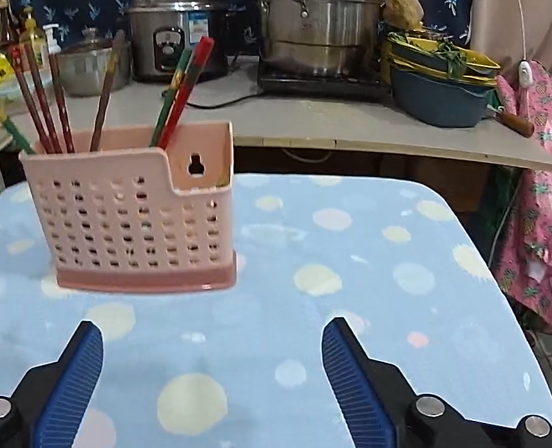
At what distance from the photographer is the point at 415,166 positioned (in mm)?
740

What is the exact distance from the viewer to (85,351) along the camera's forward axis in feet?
0.307

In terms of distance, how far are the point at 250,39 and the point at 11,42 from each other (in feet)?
2.312

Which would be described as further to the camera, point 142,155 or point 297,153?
point 297,153

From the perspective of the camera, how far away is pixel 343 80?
78.8 cm

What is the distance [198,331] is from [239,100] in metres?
0.545

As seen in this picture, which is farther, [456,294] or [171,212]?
[456,294]

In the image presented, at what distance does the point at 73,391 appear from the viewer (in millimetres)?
81

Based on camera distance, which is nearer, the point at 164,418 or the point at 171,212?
the point at 164,418

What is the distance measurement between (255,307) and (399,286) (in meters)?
0.147

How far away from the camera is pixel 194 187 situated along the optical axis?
1.258 ft

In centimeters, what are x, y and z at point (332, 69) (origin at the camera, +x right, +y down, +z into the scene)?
(12.6, -31.9, 78.7)

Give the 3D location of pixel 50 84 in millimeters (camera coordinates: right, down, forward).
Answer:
(-479, -311, 729)

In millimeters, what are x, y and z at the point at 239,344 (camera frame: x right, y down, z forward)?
(-28, 100, 323)

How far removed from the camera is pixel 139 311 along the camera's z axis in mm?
345

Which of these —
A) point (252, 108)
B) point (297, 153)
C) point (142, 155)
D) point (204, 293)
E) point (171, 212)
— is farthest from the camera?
point (252, 108)

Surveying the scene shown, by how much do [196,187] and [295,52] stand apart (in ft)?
1.686

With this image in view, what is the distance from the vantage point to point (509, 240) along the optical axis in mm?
819

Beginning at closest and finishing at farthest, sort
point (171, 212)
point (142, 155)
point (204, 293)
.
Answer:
point (142, 155) < point (171, 212) < point (204, 293)

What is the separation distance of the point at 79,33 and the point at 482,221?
1291mm

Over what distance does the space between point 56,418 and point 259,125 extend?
0.636 meters

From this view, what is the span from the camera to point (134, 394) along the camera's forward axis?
273mm

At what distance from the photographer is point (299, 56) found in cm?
77.2
